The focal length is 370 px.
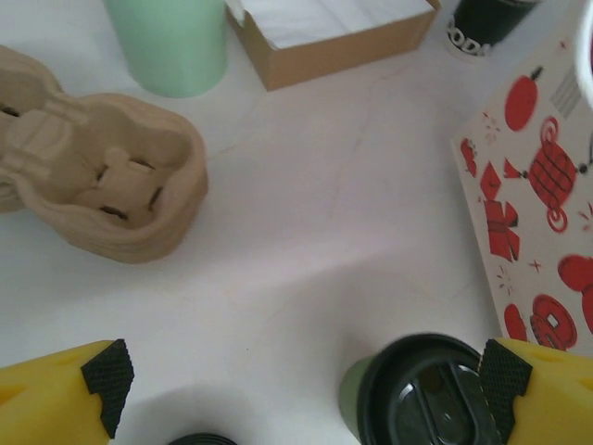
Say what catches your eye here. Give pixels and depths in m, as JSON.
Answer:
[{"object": "coffee cup", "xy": [422, 394], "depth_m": 0.192}]

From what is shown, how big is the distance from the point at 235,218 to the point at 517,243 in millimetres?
232

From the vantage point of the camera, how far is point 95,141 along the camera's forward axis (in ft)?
0.882

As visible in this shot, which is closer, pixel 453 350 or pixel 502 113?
pixel 453 350

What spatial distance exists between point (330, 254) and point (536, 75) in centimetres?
20.4

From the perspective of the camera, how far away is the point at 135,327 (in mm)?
293

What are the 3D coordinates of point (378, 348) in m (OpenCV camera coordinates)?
(0.070, 0.109, 0.314)

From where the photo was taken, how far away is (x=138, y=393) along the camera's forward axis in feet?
0.909

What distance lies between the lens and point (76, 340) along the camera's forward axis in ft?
0.931

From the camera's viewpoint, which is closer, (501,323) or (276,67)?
(501,323)

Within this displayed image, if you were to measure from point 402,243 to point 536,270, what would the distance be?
4.74 inches

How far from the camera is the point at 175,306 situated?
0.303 meters

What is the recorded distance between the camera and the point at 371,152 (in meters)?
0.384

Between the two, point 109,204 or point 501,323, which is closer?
point 109,204

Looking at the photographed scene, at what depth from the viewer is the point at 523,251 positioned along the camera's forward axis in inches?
10.33

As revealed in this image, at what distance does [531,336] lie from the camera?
26.8 centimetres

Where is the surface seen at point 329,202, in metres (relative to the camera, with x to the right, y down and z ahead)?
(0.031, -0.019, 0.357)

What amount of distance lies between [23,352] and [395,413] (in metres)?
0.275
